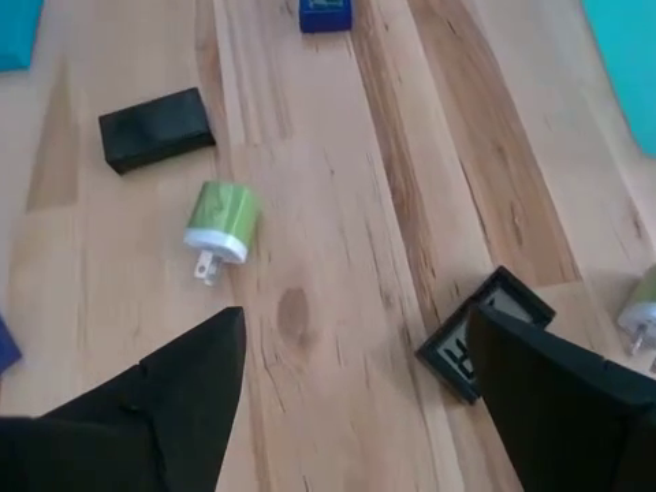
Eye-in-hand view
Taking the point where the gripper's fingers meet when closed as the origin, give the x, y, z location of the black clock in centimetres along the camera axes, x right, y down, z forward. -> [5.2, 3.3, 10.2]
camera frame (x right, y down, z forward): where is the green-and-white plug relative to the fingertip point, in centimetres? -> [-6.2, -3.3, 11.3]
